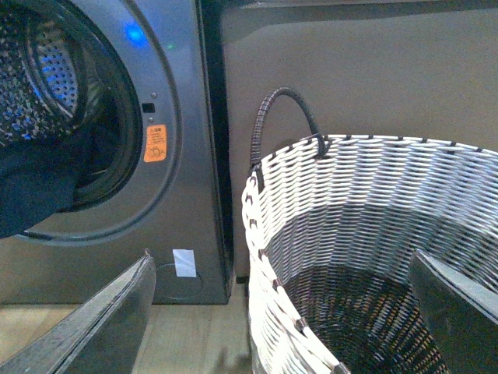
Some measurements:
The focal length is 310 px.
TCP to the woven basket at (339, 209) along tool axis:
0.284 metres
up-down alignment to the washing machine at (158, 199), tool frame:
Down by 0.190 metres
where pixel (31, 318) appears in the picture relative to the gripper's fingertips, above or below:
Below
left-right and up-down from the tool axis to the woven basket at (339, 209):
Right by 0.116 metres, down by 0.169 metres
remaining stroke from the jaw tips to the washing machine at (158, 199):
0.347 metres
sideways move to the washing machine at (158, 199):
Left by 0.155 metres
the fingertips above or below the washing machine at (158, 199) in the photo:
Below
